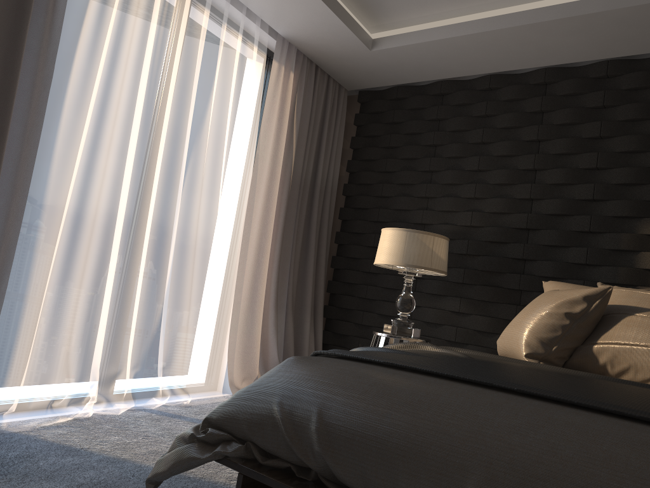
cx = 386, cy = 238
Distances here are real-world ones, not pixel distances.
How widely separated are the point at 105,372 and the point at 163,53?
5.64ft

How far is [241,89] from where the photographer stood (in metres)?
3.63

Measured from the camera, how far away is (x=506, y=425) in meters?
1.33

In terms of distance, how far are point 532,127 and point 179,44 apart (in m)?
2.23

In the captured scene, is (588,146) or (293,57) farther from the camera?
(293,57)

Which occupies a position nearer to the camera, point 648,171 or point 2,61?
point 2,61

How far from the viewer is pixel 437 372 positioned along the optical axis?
1.65 m

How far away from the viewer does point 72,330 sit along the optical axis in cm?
273

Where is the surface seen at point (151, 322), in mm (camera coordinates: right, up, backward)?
(-1313, -469, -3119)

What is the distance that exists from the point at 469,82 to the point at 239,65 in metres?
1.63

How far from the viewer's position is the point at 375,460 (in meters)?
1.41

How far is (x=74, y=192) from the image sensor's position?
271cm

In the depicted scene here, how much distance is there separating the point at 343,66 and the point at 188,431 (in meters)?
3.14

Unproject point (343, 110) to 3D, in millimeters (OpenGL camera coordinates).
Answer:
(-364, 1078, -4700)

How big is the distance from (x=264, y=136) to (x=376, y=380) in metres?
2.59

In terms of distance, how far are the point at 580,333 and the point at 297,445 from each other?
1.30 metres

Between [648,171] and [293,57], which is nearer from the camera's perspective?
[648,171]

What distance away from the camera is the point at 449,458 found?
131 cm

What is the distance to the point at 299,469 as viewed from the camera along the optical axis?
1.60m

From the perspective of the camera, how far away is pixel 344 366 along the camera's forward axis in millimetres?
1770

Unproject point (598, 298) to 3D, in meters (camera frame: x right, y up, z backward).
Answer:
(0.87, -0.25, -2.30)

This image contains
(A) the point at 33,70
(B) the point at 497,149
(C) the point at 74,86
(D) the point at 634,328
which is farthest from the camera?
(B) the point at 497,149

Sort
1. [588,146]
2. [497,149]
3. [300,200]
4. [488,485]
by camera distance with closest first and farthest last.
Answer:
[488,485]
[588,146]
[497,149]
[300,200]
